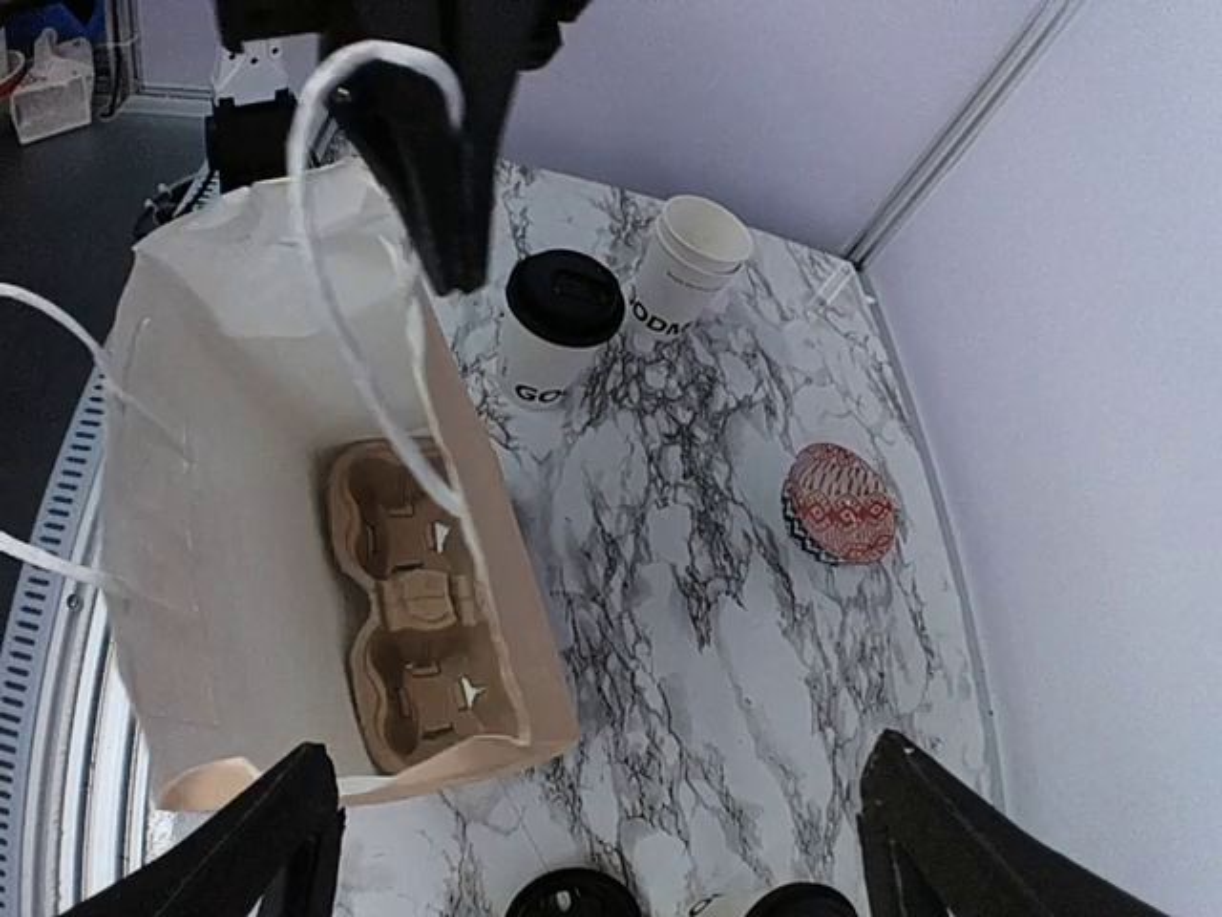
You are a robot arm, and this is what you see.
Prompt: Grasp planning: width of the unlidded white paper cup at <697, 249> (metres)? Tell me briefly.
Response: Probably around 0.075 m.

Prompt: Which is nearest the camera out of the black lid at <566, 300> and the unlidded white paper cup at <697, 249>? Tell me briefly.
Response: Going with the black lid.

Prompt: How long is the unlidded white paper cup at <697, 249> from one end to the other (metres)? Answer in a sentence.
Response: It comes to about 0.141 m.

